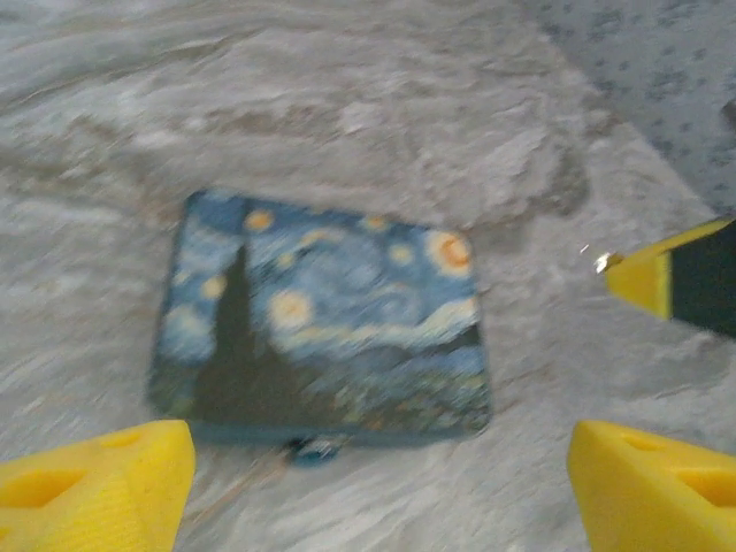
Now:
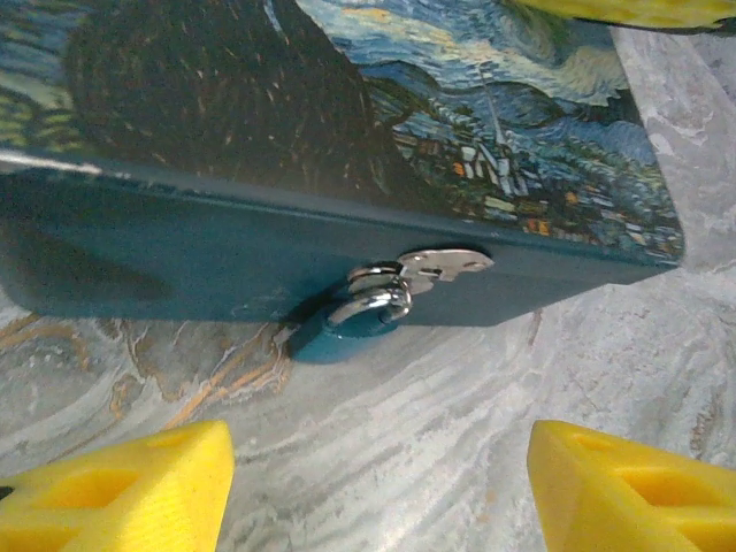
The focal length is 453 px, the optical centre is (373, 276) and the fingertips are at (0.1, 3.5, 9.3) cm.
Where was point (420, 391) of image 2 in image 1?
[361, 487]
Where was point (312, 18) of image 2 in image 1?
[272, 346]
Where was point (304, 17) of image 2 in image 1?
[271, 347]
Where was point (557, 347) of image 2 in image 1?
[468, 464]
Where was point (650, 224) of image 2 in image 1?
[460, 414]
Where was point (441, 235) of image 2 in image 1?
[322, 432]
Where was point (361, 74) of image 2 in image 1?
[292, 367]
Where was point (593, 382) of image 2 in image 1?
[497, 488]
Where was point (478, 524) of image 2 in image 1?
out of view
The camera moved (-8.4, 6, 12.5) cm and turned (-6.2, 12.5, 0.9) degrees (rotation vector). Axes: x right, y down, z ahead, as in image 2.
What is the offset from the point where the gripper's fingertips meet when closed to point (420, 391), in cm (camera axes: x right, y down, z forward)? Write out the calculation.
Same point in image 1: (361, 487)
Lens distortion: small
Corrected for the turn = (361, 487) rotated by (6.2, -12.5, -0.9) degrees = (266, 436)
Parallax in x = 266 − 420 = -154 px
Pixels from centre = 266 − 373 = -107 px
Depth = (focal length × move right − pixels from centre × move ahead) ÷ parallax = (453 × (-8.4) − (-107) × 12.5) ÷ (-154) = (-3805.2 − (-1337.5)) ÷ (-154) = -2467.7 ÷ (-154) = 16.0 cm
Right of the camera = (x − centre x) × depth ÷ focal length = (420 − 373) × 16.0 ÷ 453 = 1.7 cm
Down from the camera = (y − centre y) × depth ÷ focal length = (391 − 276) × 16.0 ÷ 453 = 4.1 cm
Offset = (right, down, depth) − fingertips = (1.7, 4.1, 16.0) − (0.1, 3.5, 9.3) = (1.6, 0.6, 6.7) cm
Is that point where the fingertips would close? no
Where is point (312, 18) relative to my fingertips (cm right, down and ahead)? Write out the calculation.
Same point in image 1: (272, 346)
Lens distortion: small
Corrected for the turn = (272, 346) rotated by (6.2, -12.5, -0.9) degrees = (164, 302)
Parallax in y = 302 − 18 = 284 px
Pixels from centre = 302 − 276 = 26 px
Depth = (focal length × move down − pixels from centre × move ahead) ÷ parallax = (453 × 6 − 26 × 12.5) ÷ 284 = (2718 − 325) ÷ 284 = 2393 ÷ 284 = 8.4 cm
Right of the camera = (x − centre x) × depth ÷ focal length = (312 − 373) × 8.4 ÷ 453 = -1.1 cm
Down from the camera = (y − centre y) × depth ÷ focal length = (18 − 276) × 8.4 ÷ 453 = -4.8 cm
Offset = (right, down, depth) − fingertips = (-1.1, -4.8, 8.4) − (0.1, 3.5, 9.3) = (-1.2, -8.3, -0.9) cm
Is that point where the fingertips would close? no
